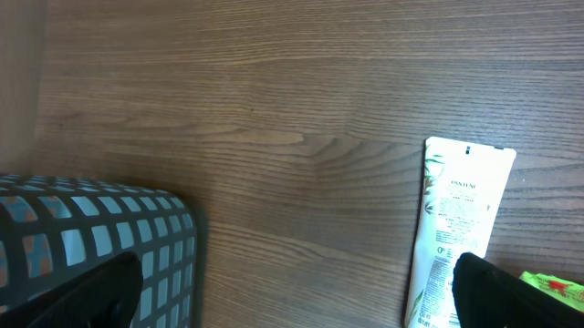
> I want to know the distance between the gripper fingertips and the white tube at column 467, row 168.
Approx. 9.8 inches
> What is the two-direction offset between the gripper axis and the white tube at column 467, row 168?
Right by 6.5 inches and down by 2.1 inches
